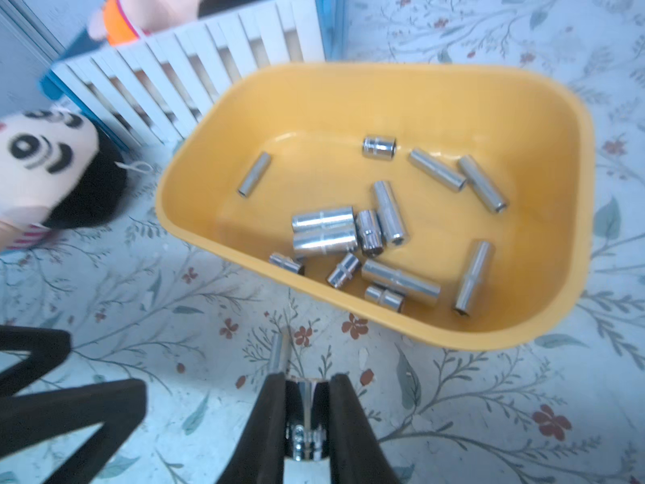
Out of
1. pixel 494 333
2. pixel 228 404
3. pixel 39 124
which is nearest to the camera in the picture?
pixel 494 333

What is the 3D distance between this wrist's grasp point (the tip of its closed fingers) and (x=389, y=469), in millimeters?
41

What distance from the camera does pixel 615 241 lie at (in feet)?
0.580

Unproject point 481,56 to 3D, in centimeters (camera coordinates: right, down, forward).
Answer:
(15.8, -17.2, 27.7)

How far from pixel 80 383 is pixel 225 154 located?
209 millimetres

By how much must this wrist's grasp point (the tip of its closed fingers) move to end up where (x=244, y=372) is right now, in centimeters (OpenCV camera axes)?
(-4.8, 3.4, 8.8)

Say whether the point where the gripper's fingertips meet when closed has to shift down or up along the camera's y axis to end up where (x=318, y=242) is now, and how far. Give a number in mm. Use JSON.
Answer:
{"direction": "up", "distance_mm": 49}

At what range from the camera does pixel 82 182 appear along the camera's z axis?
23.6 centimetres

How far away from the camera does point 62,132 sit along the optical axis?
0.758 feet

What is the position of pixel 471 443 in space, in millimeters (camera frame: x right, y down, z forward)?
(76, 97, 146)

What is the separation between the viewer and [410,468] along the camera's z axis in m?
0.146

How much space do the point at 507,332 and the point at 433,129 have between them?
0.152 metres

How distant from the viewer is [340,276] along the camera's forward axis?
0.186m

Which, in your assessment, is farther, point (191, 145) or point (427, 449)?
point (191, 145)

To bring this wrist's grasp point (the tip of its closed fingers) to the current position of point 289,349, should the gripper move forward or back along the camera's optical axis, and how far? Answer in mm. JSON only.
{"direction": "forward", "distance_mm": 88}

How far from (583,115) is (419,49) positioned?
21.4cm

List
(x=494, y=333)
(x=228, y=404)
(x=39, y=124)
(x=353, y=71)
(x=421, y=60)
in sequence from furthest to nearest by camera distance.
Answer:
(x=421, y=60) → (x=39, y=124) → (x=353, y=71) → (x=228, y=404) → (x=494, y=333)

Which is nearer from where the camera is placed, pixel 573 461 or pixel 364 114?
pixel 573 461

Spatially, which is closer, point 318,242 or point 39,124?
point 318,242

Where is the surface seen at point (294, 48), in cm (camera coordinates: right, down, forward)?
(-2.5, -15.7, 23.2)

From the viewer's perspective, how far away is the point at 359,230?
199 millimetres

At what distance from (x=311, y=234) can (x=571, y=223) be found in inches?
5.44

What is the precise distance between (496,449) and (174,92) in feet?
1.191

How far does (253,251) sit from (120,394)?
0.431 feet

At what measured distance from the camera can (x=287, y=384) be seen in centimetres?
8.6

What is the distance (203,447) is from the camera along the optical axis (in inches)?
6.61

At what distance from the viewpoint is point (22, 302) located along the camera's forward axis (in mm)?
255
